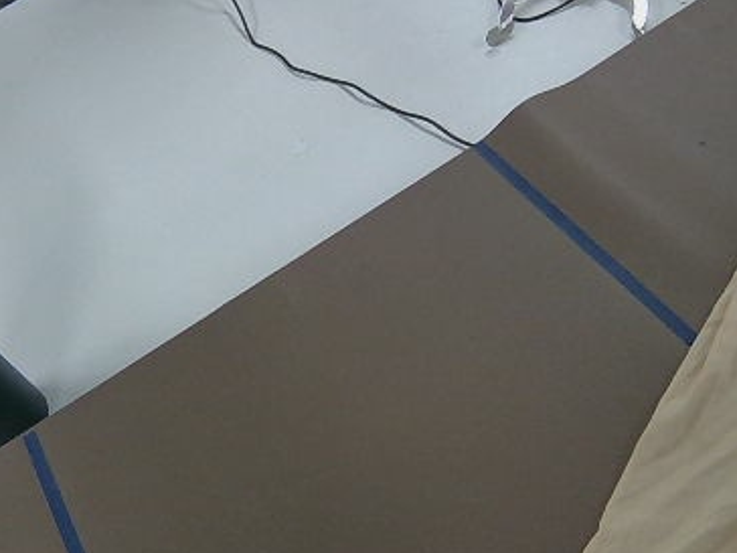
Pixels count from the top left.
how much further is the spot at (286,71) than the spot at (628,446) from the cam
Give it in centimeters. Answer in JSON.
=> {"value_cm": 42.2}
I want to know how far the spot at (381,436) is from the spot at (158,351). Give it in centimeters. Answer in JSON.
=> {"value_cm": 18.6}
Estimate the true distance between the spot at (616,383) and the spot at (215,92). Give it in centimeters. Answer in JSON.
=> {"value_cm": 58.2}
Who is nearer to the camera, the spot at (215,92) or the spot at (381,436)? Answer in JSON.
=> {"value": "spot at (381,436)"}
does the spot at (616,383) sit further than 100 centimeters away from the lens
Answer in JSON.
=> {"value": false}
